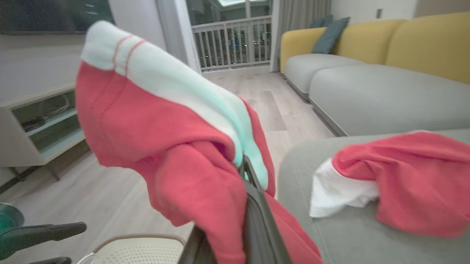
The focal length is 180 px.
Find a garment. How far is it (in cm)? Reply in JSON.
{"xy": [408, 168], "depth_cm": 24.8}
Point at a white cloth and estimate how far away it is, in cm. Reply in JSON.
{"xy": [338, 191], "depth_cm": 31.2}
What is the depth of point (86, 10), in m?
1.656
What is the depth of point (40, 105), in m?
1.241
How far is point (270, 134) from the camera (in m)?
1.375
